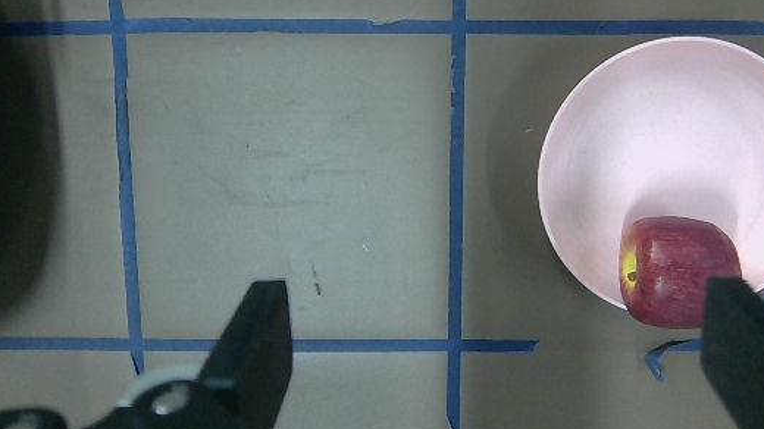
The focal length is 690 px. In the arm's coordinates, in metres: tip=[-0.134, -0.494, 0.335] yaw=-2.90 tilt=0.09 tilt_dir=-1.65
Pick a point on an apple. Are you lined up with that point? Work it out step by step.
Apple: at (678, 271)
Spot straight below the gripper: (459, 127)
Gap right in the image: about 0.133 m
Gap up in the image: about -0.083 m
Image right, in the arm's axes = (cos(yaw), sin(yaw)) = (cos(-2.90), sin(-2.90)) = (-0.971, -0.239)
Image up, in the arm's axes = (-sin(yaw), cos(yaw)) = (0.239, -0.971)
Move = gap right * image right + gap up * image up = 0.133 * (-0.971, -0.239) + (-0.083) * (0.239, -0.971) = (-0.149, 0.049) m
New position = tip + move = (-0.134, -0.494) + (-0.149, 0.049) = (-0.283, -0.445) m
Length of the move = sqrt((-0.149)^2 + 0.049^2) = 0.157 m
Lined up (within 0.02 m)? 0.157 >= 0.02, so no
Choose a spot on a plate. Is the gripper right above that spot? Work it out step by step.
Plate: at (683, 134)
Spot straight below the gripper: (459, 127)
Gap right in the image: about 0.160 m
Gap up in the image: about -0.007 m
Image right, in the arm's axes = (cos(yaw), sin(yaw)) = (cos(-2.90), sin(-2.90)) = (-0.971, -0.239)
Image up, in the arm's axes = (-sin(yaw), cos(yaw)) = (0.239, -0.971)
Move = gap right * image right + gap up * image up = 0.160 * (-0.971, -0.239) + (-0.007) * (0.239, -0.971) = (-0.157, -0.031) m
New position = tip + move = (-0.134, -0.494) + (-0.157, -0.031) = (-0.291, -0.525) m
Length of the move = sqrt((-0.157)^2 + (-0.031)^2) = 0.160 m
Lined up (within 0.02 m)? 0.160 >= 0.02, so no
